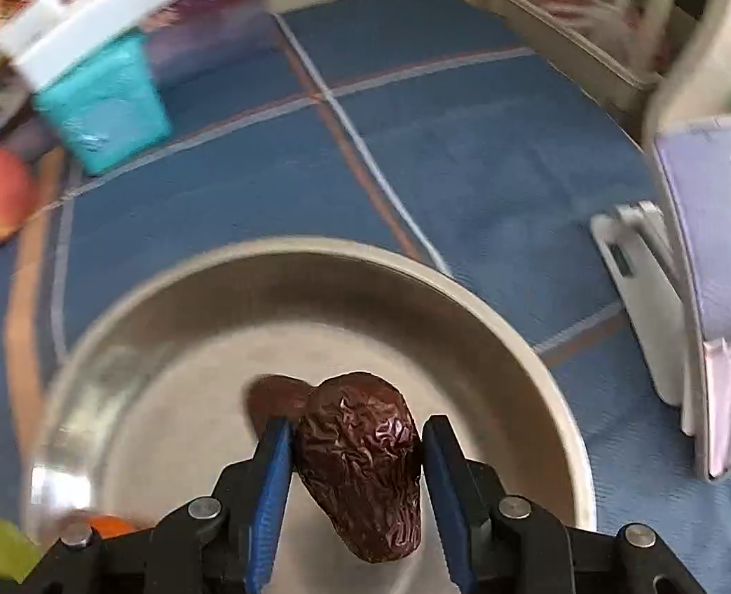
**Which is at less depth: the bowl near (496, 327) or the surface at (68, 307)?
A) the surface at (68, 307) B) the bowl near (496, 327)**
B

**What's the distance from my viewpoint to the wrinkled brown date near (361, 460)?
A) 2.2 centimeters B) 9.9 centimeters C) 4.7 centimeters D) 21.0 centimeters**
B

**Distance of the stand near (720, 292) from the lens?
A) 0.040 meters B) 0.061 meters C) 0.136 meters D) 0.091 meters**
C

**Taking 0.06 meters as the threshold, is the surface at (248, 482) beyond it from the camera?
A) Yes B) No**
A

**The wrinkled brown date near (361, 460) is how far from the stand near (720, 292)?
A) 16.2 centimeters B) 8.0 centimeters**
A

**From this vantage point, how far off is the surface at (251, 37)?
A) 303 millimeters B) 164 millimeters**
A

